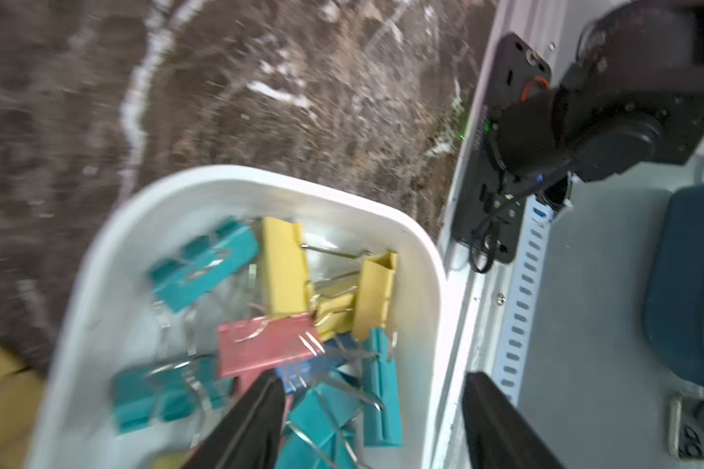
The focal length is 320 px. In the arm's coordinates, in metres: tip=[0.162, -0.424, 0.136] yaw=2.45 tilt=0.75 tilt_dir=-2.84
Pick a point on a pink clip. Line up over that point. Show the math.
Pink clip: pixel (286, 342)
Where the gripper would land: (297, 327)
Gap right in the picture ≈ -0.007 m
Gap up in the picture ≈ -0.006 m
Picture right, in the arm's axes = (cos(yaw), sin(yaw)) = (cos(2.45), sin(2.45)) = (-0.770, 0.638)
Picture up, in the arm's axes = (-sin(yaw), cos(yaw)) = (-0.638, -0.770)
Move = gap right × picture right + gap up × picture up = -0.007 × (-0.770, 0.638) + (-0.006) × (-0.638, -0.770) = (0.009, 0.000) m
New position = tip + move = (0.162, -0.424) + (0.009, 0.000) = (0.171, -0.424) m
Length of the move = √(0.009² + 0.000²) = 0.009 m
Already lined up (within 0.02 m)? 0.009 < 0.02, so yes
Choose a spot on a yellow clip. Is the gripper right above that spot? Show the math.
Yellow clip: pixel (379, 268)
Where the gripper would land: (297, 327)
Gap right in the picture ≈ 0.047 m
Gap up in the picture ≈ 0.030 m
Picture right, in the arm's axes = (cos(yaw), sin(yaw)) = (cos(2.45), sin(2.45)) = (-0.770, 0.638)
Picture up, in the arm's axes = (-sin(yaw), cos(yaw)) = (-0.638, -0.770)
Move = gap right × picture right + gap up × picture up = 0.047 × (-0.770, 0.638) + 0.030 × (-0.638, -0.770) = (-0.055, 0.007) m
New position = tip + move = (0.162, -0.424) + (-0.055, 0.007) = (0.107, -0.417) m
Length of the move = √((-0.055)² + 0.007²) = 0.055 m
Lined up (within 0.02 m)? 0.055 ≥ 0.02, so no
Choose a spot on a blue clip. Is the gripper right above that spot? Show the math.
Blue clip: pixel (139, 387)
Where the gripper would land: (297, 327)
Gap right in the picture ≈ -0.071 m
Gap up in the picture ≈ -0.022 m
Picture right, in the arm's axes = (cos(yaw), sin(yaw)) = (cos(2.45), sin(2.45)) = (-0.770, 0.638)
Picture up, in the arm's axes = (-sin(yaw), cos(yaw)) = (-0.638, -0.770)
Move = gap right × picture right + gap up × picture up = -0.071 × (-0.770, 0.638) + (-0.022) × (-0.638, -0.770) = (0.069, -0.028) m
New position = tip + move = (0.162, -0.424) + (0.069, -0.028) = (0.231, -0.452) m
Length of the move = √(0.069² + (-0.028)²) = 0.074 m
Lined up (within 0.02 m)? 0.074 ≥ 0.02, so no
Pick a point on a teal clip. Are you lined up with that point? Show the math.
Teal clip: pixel (216, 254)
Where the gripper would land: (297, 327)
Gap right in the picture ≈ -0.042 m
Gap up in the picture ≈ 0.038 m
Picture right, in the arm's axes = (cos(yaw), sin(yaw)) = (cos(2.45), sin(2.45)) = (-0.770, 0.638)
Picture up, in the arm's axes = (-sin(yaw), cos(yaw)) = (-0.638, -0.770)
Move = gap right × picture right + gap up × picture up = -0.042 × (-0.770, 0.638) + 0.038 × (-0.638, -0.770) = (0.008, -0.056) m
New position = tip + move = (0.162, -0.424) + (0.008, -0.056) = (0.170, -0.480) m
Length of the move = √(0.008² + (-0.056)²) = 0.057 m
Lined up (within 0.02 m)? 0.057 ≥ 0.02, so no
